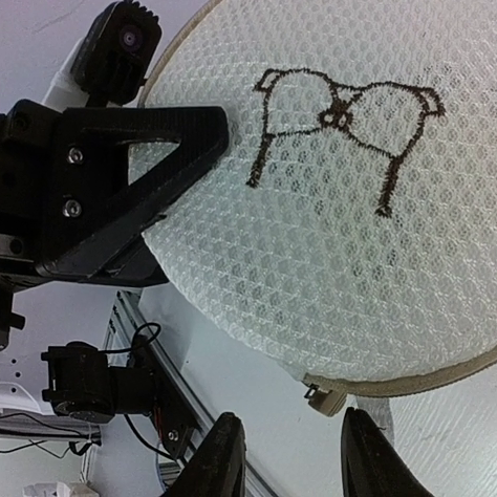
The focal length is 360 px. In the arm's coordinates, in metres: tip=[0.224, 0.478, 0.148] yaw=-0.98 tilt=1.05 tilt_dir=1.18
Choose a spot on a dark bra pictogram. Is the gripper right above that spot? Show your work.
Dark bra pictogram: at (339, 116)
Spot straight below the gripper: (464, 386)
Error right in the picture ≈ 0.030 m (measured parallel to the ground, though from here the point appears left of the landing spot)
Error up in the picture ≈ 0.082 m
Picture right, in the arm's axes = (cos(yaw), sin(yaw)) = (cos(-0.98), sin(-0.98)) = (0.557, -0.830)
Picture up, in the arm's axes = (-sin(yaw), cos(yaw)) = (0.830, 0.557)
Move = error right × picture right + error up × picture up = 0.030 × (0.557, -0.830) + 0.082 × (0.830, 0.557) = (0.085, 0.021) m
Target = tip + move = (0.224, 0.478) + (0.085, 0.021) = (0.309, 0.499) m
Length of the move = √(0.085² + 0.021²) = 0.088 m
Lined up (within 0.02 m)? 0.088 ≥ 0.02, so no
